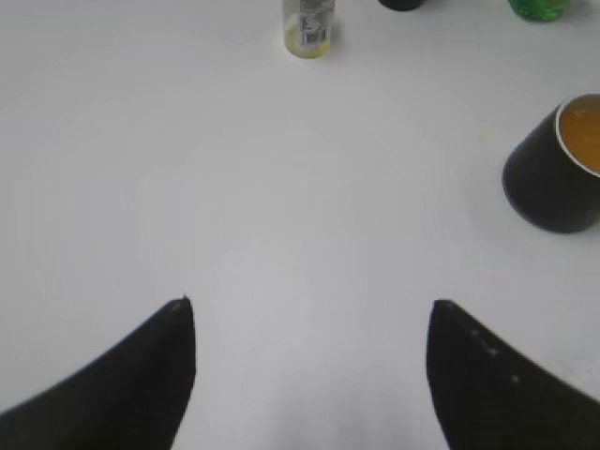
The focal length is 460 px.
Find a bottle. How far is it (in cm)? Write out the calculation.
Location: (307, 18)
Opposite edges: (283, 29), (331, 29)
Size in pixels = 331 − 283 = 48 px
Real size ≈ 4.9 cm
Distance = focal length × real size / size in pixels = 460 × 4.9 / 48 = 47.0 cm
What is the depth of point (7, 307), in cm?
39.7
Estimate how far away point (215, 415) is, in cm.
35.6
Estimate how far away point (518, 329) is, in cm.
37.4
